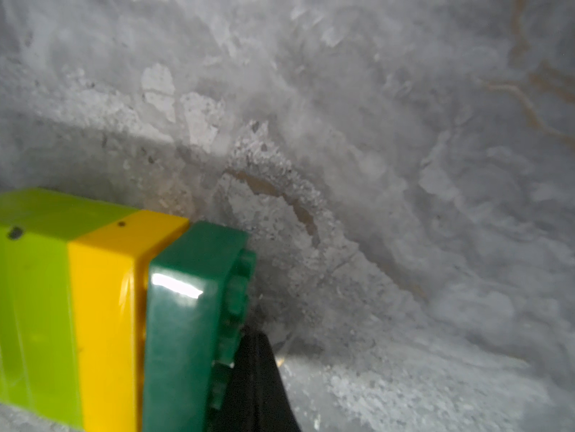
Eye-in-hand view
What's the spatial distance between the surface at (487, 226) and the surface at (22, 282)?
Estimated: 140 mm.
I want to know how far the surface at (22, 282) is from the camera.
The depth is 61 mm.
I'm wondering how far the surface at (84, 324) is from the surface at (496, 360).
Around 135 mm.
How far off is the surface at (357, 174) from whoever took this picture?
80 mm.
i need the depth for the surface at (331, 52)
It's about 71 mm away.
is the surface at (463, 365) nearer to camera compared to the surface at (84, 324)
Answer yes or no.
no
Give me the depth of the surface at (496, 360).
The depth is 95 mm.
What's the camera's distance to the surface at (487, 226)?
83 mm.
